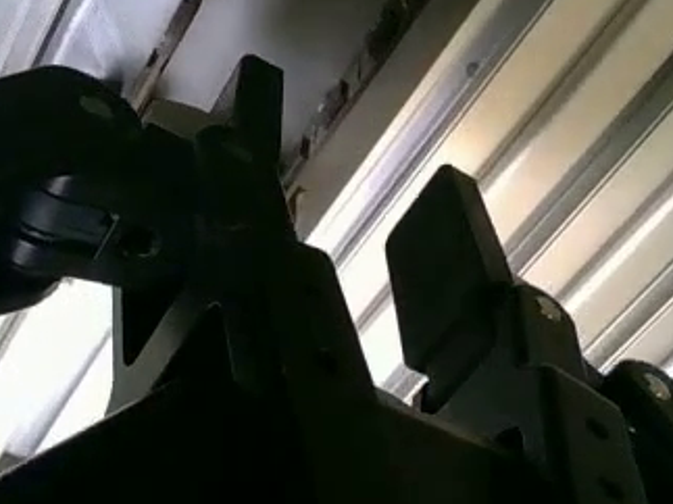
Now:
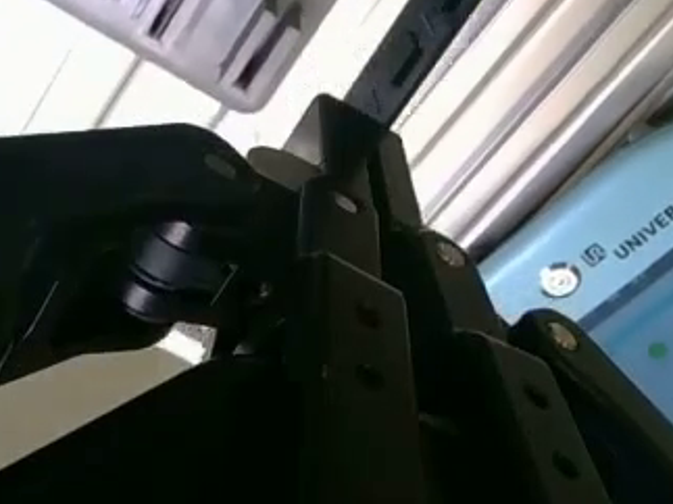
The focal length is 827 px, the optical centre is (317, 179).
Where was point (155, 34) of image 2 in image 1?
hidden
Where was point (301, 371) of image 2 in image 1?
on the gripper
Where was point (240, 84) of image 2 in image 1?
hidden
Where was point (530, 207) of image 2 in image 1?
hidden
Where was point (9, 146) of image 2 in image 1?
on the gripper
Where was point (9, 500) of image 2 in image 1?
on the gripper
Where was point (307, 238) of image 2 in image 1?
on the gripper
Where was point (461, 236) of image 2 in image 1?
hidden
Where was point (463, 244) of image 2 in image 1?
hidden
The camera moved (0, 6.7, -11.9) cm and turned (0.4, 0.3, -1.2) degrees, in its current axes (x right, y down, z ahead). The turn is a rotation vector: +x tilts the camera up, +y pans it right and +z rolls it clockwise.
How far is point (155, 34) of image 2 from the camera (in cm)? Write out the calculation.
Match in image 1: hidden, so can't triangulate
Depth ≈ 30.6 cm
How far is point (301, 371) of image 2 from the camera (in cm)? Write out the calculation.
Match in image 1: it moves with the camera, so can't triangulate
Depth ≈ 7.8 cm
